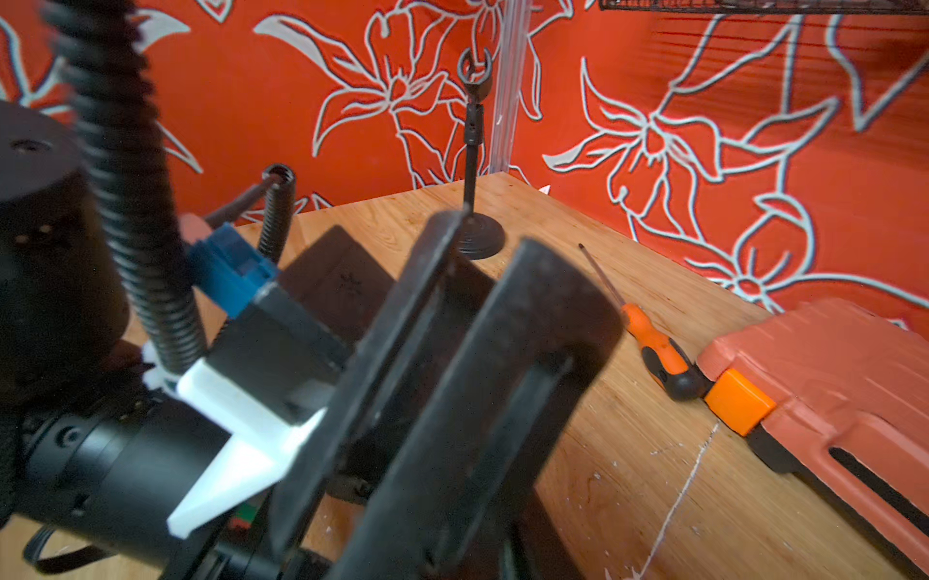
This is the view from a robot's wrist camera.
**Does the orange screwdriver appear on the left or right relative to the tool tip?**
right

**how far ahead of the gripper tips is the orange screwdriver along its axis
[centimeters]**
16.4 centimeters

